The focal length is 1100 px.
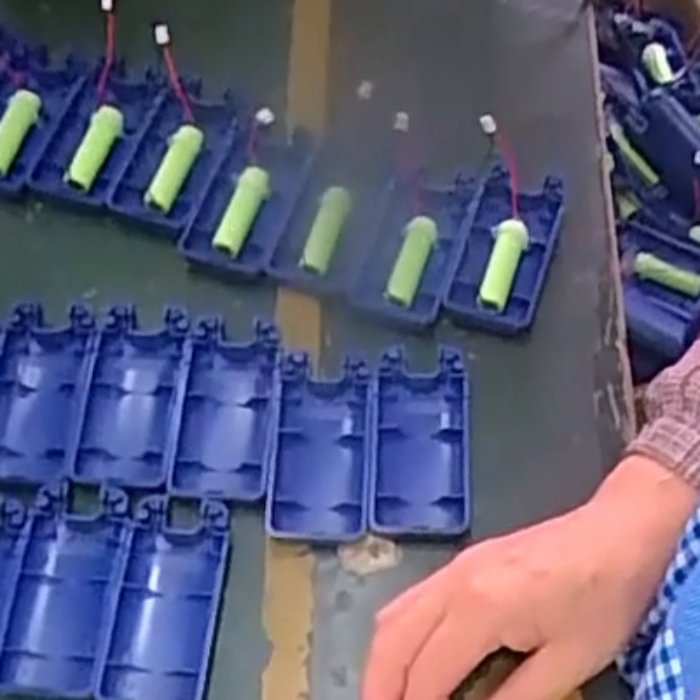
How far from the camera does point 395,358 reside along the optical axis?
20.84 inches

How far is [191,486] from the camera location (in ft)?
1.665

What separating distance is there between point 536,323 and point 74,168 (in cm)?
25.0

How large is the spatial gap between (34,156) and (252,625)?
0.910 ft

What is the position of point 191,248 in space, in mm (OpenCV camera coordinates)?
(-79, -50, 563)

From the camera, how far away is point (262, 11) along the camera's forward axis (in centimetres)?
66.4

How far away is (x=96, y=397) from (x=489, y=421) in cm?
18.8

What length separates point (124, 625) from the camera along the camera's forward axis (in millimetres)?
479

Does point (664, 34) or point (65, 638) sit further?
point (664, 34)

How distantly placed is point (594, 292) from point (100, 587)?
0.908ft

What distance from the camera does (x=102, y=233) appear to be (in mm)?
581

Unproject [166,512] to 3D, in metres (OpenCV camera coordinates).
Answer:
(-0.082, 0.074, 0.497)

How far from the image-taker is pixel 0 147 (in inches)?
23.33

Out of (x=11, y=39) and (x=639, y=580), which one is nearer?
(x=639, y=580)

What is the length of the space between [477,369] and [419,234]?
7.6cm

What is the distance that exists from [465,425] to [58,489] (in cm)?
18.8

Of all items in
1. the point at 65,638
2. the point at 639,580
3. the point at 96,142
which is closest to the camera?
the point at 639,580

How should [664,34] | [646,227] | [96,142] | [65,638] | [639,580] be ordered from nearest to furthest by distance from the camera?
[639,580]
[65,638]
[96,142]
[646,227]
[664,34]

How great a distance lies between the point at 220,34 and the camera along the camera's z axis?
0.674 meters

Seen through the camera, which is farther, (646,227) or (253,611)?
(646,227)

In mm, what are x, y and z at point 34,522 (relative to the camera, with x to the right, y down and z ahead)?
(-141, 78, 497)

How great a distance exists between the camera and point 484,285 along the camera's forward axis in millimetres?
538

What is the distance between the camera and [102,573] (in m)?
0.494
